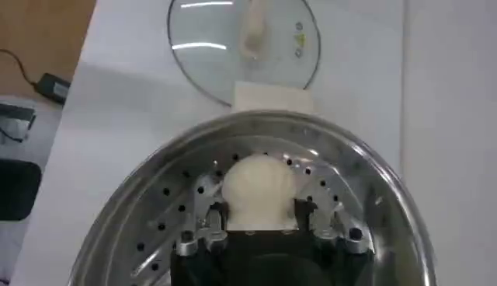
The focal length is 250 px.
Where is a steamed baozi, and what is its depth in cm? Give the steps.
Pixel: (258, 188)
Endpoints: (221, 192), (296, 192)
Size in pixels = 296 - 221 = 75 px
Real size ~ 6.4 cm
Depth = focal length * real size / size in pixels = 250 * 6.4 / 75 = 21.3 cm
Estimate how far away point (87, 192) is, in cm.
36.7
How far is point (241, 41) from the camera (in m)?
0.44
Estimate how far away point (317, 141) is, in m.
0.25
